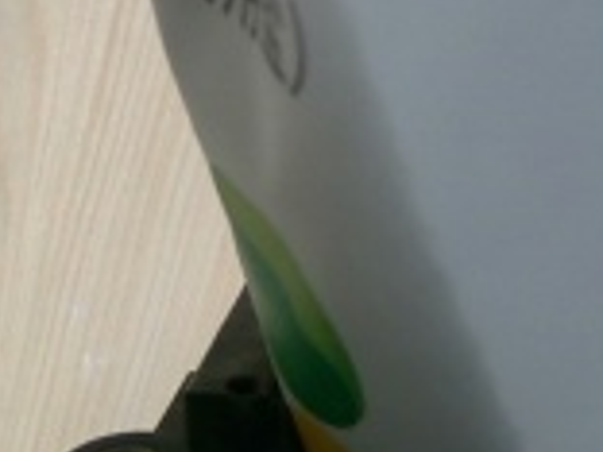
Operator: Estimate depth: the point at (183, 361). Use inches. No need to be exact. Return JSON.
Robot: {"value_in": 16}
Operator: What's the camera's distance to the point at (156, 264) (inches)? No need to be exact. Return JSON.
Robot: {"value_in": 13}
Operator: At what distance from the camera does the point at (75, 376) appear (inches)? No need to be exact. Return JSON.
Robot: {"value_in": 12}
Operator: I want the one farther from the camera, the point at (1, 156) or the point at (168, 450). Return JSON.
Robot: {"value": "point at (1, 156)"}
